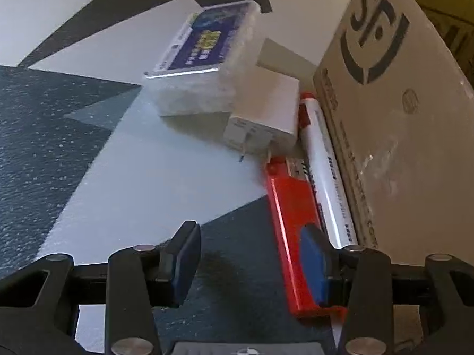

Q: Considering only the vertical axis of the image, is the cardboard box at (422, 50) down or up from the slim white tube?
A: up
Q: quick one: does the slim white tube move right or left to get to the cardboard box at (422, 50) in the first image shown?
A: right
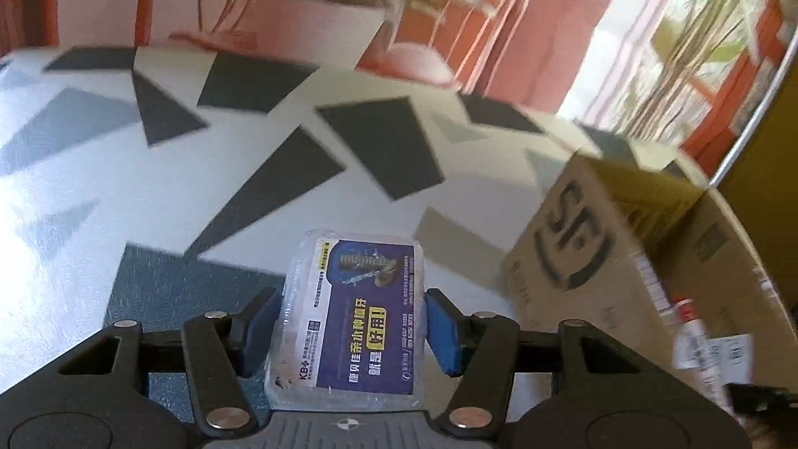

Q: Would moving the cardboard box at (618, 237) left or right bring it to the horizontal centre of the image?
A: left
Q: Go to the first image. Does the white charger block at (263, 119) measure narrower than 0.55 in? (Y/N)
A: N.
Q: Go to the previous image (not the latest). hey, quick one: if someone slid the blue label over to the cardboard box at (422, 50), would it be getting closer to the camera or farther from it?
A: closer
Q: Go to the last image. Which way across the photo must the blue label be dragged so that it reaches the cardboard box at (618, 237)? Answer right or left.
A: right
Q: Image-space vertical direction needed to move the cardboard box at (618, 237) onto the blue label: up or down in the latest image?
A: down
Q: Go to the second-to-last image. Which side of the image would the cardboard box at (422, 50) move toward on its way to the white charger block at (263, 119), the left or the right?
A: left
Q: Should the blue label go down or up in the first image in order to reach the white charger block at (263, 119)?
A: down
